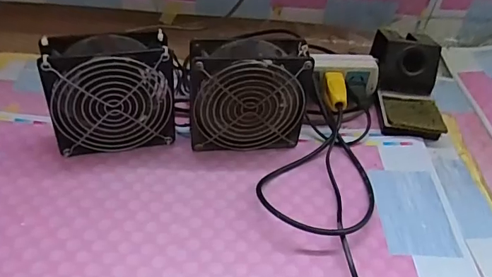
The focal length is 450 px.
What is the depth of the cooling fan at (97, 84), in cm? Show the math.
Opposite edges: (43, 92), (173, 92)
Real span ≈ 13.3 cm
Span in pixels = 173 − 43 = 130 px
Distance = focal length × real span ÷ span in pixels = 450 × 13.3 ÷ 130 = 46.0 cm
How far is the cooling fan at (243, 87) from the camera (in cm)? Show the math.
Opposite edges: (189, 87), (310, 87)
Real span ≈ 12.8 cm
Span in pixels = 310 − 189 = 121 px
Distance = focal length × real span ÷ span in pixels = 450 × 12.8 ÷ 121 = 47.6 cm
